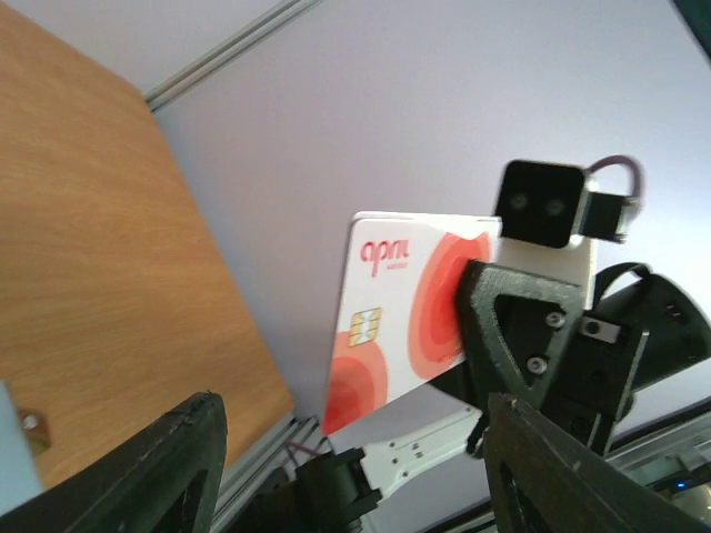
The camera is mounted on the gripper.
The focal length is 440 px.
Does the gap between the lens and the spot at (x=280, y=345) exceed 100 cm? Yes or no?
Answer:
no
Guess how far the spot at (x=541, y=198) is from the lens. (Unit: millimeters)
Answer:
I'd say 213 mm.
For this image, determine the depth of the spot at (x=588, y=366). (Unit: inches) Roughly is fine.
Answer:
8 in, roughly.
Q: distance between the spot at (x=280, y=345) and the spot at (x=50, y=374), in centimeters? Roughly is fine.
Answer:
Best guess: 48 cm.
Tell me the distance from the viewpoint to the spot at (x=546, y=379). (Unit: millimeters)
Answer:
Maybe 175 mm.
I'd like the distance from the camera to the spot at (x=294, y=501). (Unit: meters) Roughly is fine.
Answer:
Somewhere near 0.49 m.
